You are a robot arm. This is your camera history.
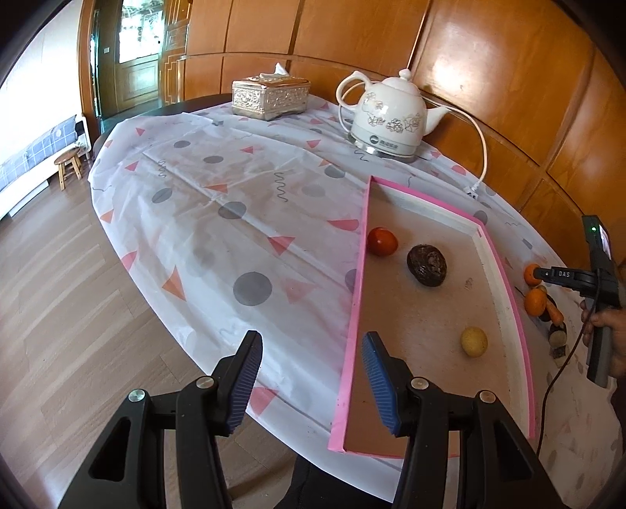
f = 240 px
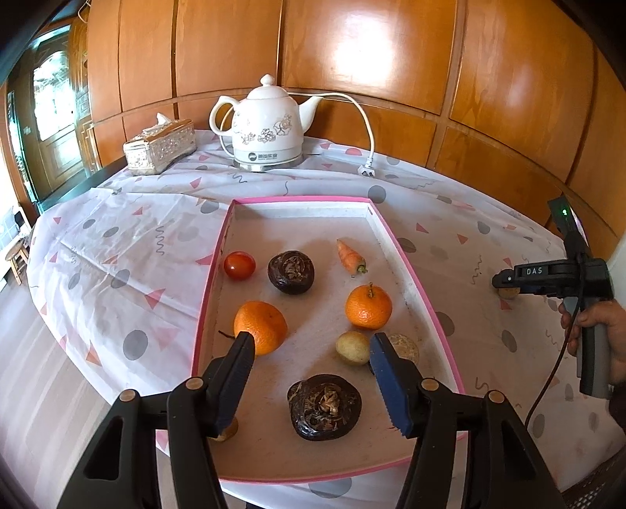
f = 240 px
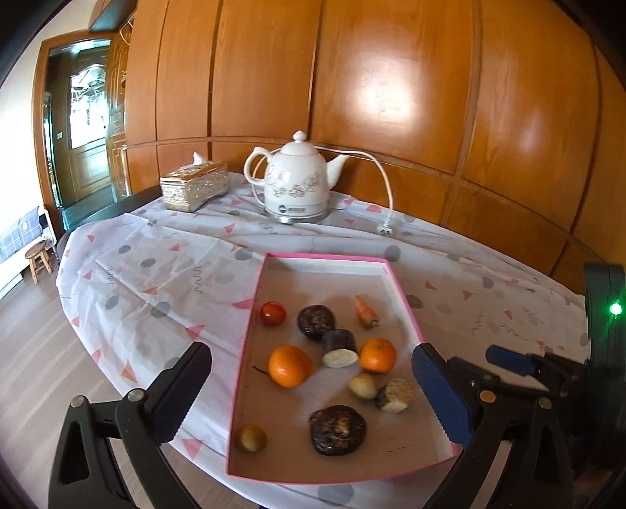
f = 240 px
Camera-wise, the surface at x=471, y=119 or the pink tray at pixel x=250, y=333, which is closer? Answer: the pink tray at pixel x=250, y=333
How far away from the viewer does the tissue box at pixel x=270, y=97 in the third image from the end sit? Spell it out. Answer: seventeen inches
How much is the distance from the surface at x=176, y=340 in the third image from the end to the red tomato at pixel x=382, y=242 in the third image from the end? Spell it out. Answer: eight inches
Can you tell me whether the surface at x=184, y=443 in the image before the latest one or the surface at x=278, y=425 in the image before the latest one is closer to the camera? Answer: the surface at x=184, y=443 in the image before the latest one
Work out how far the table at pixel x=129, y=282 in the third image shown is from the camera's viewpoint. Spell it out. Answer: twelve inches
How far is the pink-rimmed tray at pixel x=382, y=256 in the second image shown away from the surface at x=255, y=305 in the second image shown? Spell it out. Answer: six inches
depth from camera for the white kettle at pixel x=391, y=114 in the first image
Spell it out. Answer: fourteen inches
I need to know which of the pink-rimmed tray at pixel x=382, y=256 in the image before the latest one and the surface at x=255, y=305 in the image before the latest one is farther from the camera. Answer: the pink-rimmed tray at pixel x=382, y=256 in the image before the latest one
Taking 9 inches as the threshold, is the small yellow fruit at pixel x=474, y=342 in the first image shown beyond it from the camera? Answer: no
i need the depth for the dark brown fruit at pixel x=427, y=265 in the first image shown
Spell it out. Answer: eight inches
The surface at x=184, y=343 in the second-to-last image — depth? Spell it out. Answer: seven inches
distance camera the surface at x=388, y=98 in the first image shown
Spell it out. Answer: fourteen inches
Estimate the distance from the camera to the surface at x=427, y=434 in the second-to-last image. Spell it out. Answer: two inches
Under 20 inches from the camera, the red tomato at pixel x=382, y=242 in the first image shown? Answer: yes
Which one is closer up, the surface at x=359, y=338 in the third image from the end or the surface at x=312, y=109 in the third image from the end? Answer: the surface at x=359, y=338 in the third image from the end
